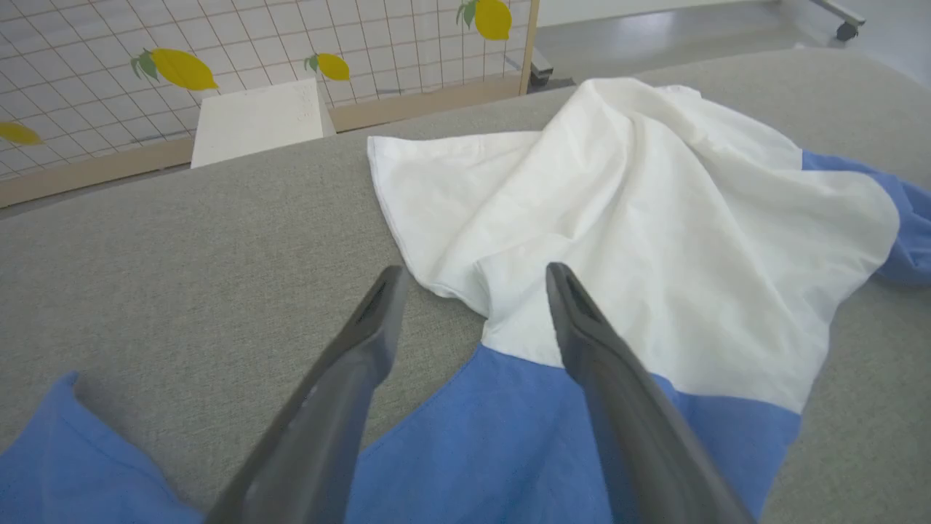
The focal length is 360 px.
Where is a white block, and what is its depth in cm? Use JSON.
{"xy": [263, 118], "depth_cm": 64.9}
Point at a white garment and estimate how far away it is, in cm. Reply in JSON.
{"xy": [718, 244], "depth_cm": 20.2}
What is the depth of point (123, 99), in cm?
63.3
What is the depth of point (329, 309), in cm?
20.2
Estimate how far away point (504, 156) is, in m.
0.263
